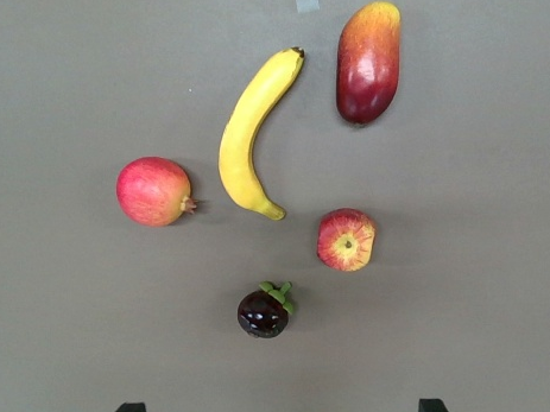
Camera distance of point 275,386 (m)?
Approximately 0.612 metres.
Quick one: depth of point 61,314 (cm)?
Approximately 62.7 centimetres.
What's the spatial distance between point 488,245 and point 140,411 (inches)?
Approximately 19.4 inches.
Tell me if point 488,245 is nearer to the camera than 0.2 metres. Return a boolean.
False
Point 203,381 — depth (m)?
Approximately 0.624 metres.
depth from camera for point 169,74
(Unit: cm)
Approximately 54.2 centimetres.
